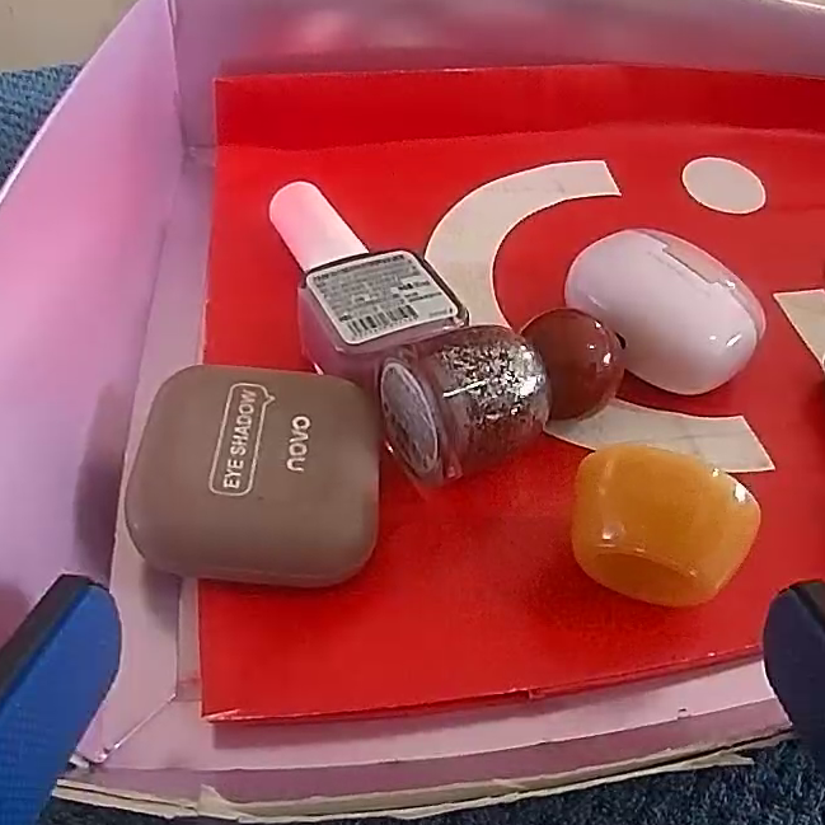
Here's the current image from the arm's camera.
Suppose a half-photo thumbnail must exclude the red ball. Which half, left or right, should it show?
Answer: left
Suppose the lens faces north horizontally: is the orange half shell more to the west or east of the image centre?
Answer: east
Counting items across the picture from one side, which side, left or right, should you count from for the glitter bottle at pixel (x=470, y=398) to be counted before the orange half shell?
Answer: left
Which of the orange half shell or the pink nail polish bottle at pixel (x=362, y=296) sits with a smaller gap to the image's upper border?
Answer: the pink nail polish bottle
